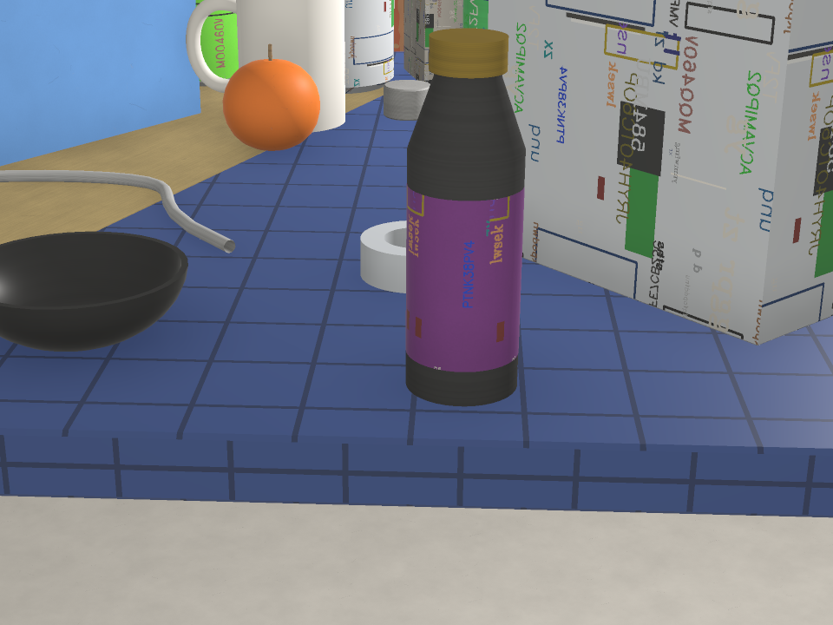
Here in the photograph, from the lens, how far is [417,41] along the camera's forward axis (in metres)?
1.108

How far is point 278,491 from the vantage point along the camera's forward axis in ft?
1.821

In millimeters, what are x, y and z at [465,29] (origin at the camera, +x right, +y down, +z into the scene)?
(19, -108, 552)

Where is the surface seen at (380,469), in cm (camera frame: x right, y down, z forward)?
(-1.4, 6.0, 55.0)

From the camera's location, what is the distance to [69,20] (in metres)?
0.906

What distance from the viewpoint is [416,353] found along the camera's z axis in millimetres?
575

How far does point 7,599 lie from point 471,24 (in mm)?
1151

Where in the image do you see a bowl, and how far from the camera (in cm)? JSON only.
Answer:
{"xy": [86, 281], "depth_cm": 67.1}

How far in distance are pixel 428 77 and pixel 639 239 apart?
18.10 inches

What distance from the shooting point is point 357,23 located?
1055 mm

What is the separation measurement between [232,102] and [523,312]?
314 mm

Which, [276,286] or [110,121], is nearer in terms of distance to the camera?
[276,286]

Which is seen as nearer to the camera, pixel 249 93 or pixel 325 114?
pixel 249 93

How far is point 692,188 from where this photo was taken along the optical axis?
640 millimetres

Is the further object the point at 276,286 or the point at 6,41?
the point at 6,41

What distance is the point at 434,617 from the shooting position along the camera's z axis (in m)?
1.827

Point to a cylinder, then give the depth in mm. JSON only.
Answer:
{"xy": [404, 99], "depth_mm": 997}

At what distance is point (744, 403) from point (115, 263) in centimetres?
29.4

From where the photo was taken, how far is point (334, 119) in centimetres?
98.0
